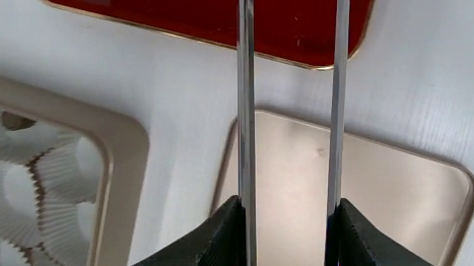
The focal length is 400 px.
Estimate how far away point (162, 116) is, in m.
0.300
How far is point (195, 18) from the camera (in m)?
0.279
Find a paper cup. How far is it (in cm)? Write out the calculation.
Pixel: (2, 188)
Edge pixels: (5, 162), (5, 239)
Span in pixels = 239 − 162 = 77 px
Real span ≈ 5.9 cm
Distance from the camera = focal length × real span ÷ span in pixels = 400 × 5.9 ÷ 77 = 30.6 cm
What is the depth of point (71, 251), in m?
0.305
